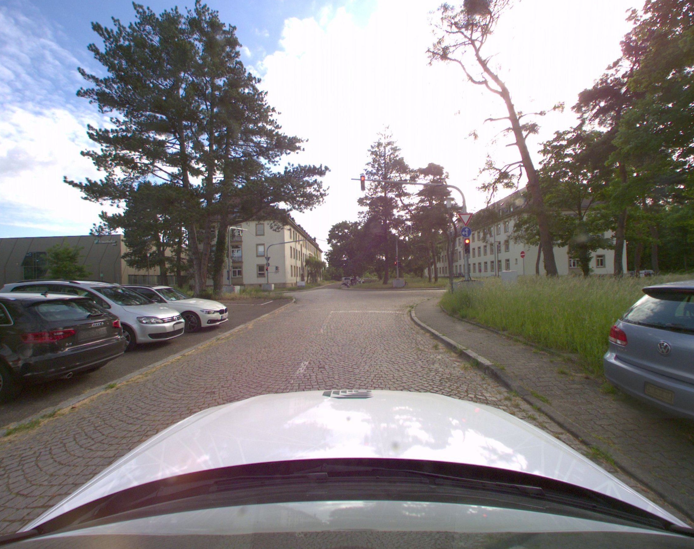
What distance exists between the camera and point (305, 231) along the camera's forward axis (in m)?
79.4

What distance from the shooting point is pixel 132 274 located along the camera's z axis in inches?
2101

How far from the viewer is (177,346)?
289 inches

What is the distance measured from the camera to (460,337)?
7.05 metres

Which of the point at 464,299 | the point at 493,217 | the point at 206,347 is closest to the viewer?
the point at 206,347

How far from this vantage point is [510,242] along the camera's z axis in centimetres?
1924

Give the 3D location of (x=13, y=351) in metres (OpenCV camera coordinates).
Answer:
(-4.41, 1.01, 3.88)

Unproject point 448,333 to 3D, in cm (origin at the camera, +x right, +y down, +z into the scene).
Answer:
(257, 148, 757)

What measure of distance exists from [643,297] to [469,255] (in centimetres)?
7540

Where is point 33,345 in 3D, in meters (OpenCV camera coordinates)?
(-4.21, 0.94, 3.95)

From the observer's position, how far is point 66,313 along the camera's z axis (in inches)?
168

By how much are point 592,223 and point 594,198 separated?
3490 millimetres

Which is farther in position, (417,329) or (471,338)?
(417,329)

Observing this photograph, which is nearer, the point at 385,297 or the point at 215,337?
the point at 215,337

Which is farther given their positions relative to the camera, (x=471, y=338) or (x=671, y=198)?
(x=671, y=198)

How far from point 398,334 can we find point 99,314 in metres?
6.42

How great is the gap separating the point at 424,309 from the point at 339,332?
630cm

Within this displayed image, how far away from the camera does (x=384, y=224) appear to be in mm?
43296

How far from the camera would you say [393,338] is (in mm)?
7607

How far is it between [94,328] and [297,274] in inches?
2272

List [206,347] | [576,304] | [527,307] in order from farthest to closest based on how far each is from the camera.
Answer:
[206,347] → [527,307] → [576,304]

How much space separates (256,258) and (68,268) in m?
23.8

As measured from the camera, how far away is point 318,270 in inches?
2737
